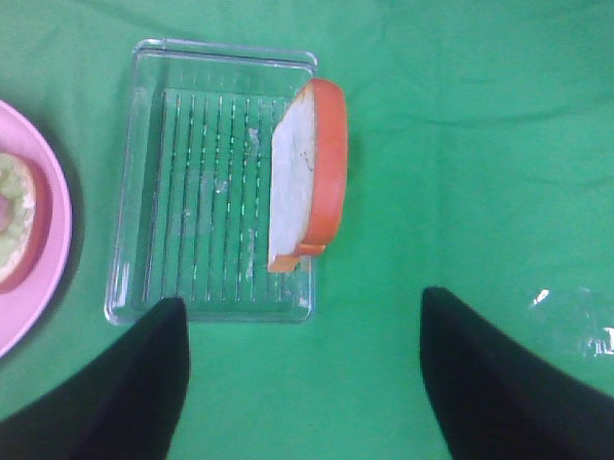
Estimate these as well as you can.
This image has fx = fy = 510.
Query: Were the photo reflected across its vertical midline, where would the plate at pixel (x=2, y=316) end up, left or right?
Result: right
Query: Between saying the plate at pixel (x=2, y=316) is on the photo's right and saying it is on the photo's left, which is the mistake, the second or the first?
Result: the first
